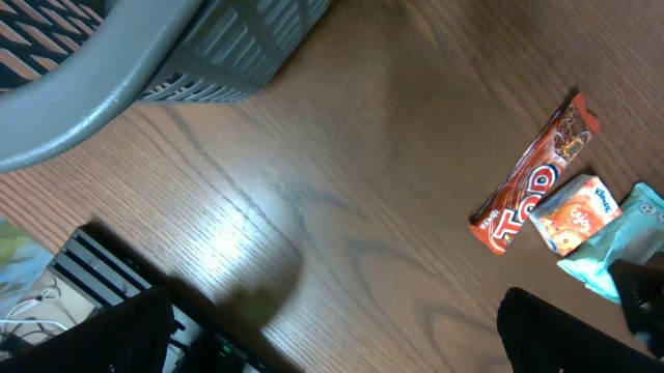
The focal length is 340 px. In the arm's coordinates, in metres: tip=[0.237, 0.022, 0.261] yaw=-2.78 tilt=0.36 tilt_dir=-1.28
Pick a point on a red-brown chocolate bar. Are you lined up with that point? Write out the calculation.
Red-brown chocolate bar: at (571, 128)
Going straight down, the gripper lands at: (326, 193)
Offset right in the picture: about 0.245 m
Offset up in the picture: about 0.071 m
Picture right, in the arm's axes = (cos(yaw), sin(yaw)) = (cos(-2.78), sin(-2.78)) = (-0.935, -0.354)
Picture up, in the arm's axes = (-sin(yaw), cos(yaw)) = (0.354, -0.935)
Move = offset right * picture right + offset up * picture up = 0.245 * (-0.935, -0.354) + 0.071 * (0.354, -0.935) = (-0.204, -0.153) m
New position = tip + move = (0.237, 0.022) + (-0.204, -0.153) = (0.033, -0.131) m
Length of the move = sqrt((-0.204)^2 + (-0.153)^2) = 0.255 m
Lined up (within 0.02 m)? 0.255 >= 0.02, so no
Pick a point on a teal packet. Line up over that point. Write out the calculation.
Teal packet: at (628, 239)
Going straight down, the gripper lands at: (326, 193)
Offset right in the picture: about 0.300 m
Offset up in the picture: about -0.040 m
Picture right, in the arm's axes = (cos(yaw), sin(yaw)) = (cos(-2.78), sin(-2.78)) = (-0.935, -0.354)
Picture up, in the arm's axes = (-sin(yaw), cos(yaw)) = (0.354, -0.935)
Move = offset right * picture right + offset up * picture up = 0.300 * (-0.935, -0.354) + (-0.040) * (0.354, -0.935) = (-0.295, -0.069) m
New position = tip + move = (0.237, 0.022) + (-0.295, -0.069) = (-0.058, -0.047) m
Length of the move = sqrt((-0.295)^2 + (-0.069)^2) = 0.303 m
Already lined up (within 0.02 m)? 0.303 >= 0.02, so no
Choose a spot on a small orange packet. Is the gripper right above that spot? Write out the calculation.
Small orange packet: at (568, 218)
Going straight down, the gripper lands at: (326, 193)
Offset right in the picture: about 0.241 m
Offset up in the picture: about -0.018 m
Picture right, in the arm's axes = (cos(yaw), sin(yaw)) = (cos(-2.78), sin(-2.78)) = (-0.935, -0.354)
Picture up, in the arm's axes = (-sin(yaw), cos(yaw)) = (0.354, -0.935)
Move = offset right * picture right + offset up * picture up = 0.241 * (-0.935, -0.354) + (-0.018) * (0.354, -0.935) = (-0.232, -0.068) m
New position = tip + move = (0.237, 0.022) + (-0.232, -0.068) = (0.005, -0.046) m
Length of the move = sqrt((-0.232)^2 + (-0.068)^2) = 0.242 m
Lined up (within 0.02 m)? 0.242 >= 0.02, so no
